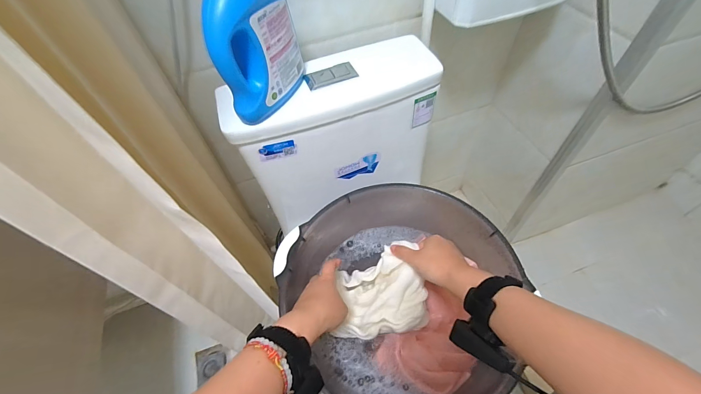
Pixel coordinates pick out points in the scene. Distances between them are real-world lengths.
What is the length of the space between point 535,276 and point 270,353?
97.0cm

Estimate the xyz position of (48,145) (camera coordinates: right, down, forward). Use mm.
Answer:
(-223, -38, 233)

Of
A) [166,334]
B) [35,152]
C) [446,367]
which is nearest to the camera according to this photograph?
[35,152]

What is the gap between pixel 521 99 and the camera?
31.81 inches

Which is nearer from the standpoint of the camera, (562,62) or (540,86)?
(562,62)

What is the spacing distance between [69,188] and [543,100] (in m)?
0.869

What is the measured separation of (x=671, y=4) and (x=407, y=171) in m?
0.499

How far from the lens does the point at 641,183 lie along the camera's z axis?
1255 mm

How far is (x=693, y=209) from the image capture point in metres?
1.128

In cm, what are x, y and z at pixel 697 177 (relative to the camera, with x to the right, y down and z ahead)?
(120.0, -6.9, 109.2)

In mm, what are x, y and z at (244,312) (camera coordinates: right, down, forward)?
(-198, 216, 589)

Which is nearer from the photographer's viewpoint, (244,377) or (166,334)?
(244,377)

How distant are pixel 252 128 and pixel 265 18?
15.2cm

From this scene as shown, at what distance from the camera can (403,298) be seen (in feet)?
1.632

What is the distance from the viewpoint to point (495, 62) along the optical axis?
82.5cm

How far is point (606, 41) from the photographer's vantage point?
0.493m

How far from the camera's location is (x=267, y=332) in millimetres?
324

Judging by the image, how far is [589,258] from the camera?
992mm

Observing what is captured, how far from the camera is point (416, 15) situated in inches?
24.57

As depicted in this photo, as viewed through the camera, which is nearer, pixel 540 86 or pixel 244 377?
pixel 244 377

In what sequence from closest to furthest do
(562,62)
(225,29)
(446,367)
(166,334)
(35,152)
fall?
(35,152)
(225,29)
(446,367)
(562,62)
(166,334)

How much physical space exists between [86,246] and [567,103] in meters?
0.866

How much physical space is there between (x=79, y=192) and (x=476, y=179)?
1.045 m
